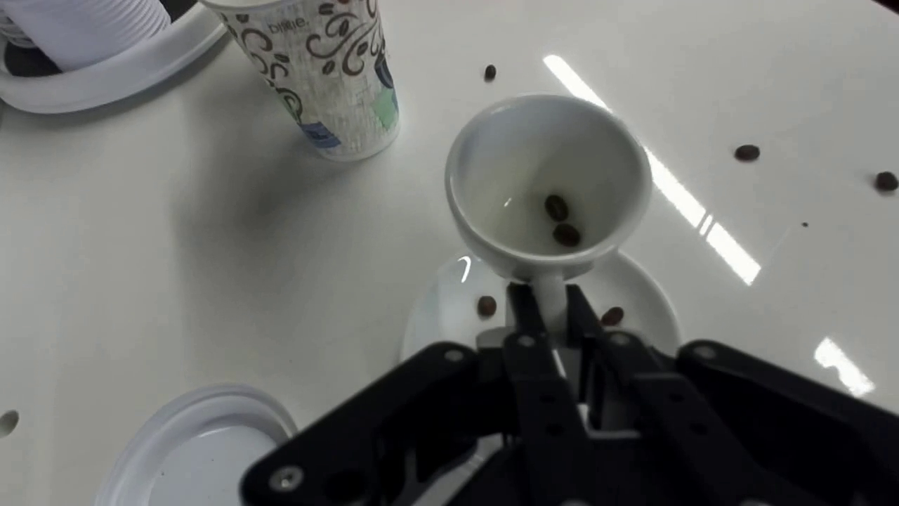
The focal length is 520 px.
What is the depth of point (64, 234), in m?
0.345
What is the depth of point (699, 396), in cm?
9.9
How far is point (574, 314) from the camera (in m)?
0.148
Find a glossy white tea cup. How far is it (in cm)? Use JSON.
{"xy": [537, 166], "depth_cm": 18.6}
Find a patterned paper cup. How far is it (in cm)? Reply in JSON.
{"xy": [334, 88], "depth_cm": 26.5}
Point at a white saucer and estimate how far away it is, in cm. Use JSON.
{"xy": [645, 299], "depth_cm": 23.2}
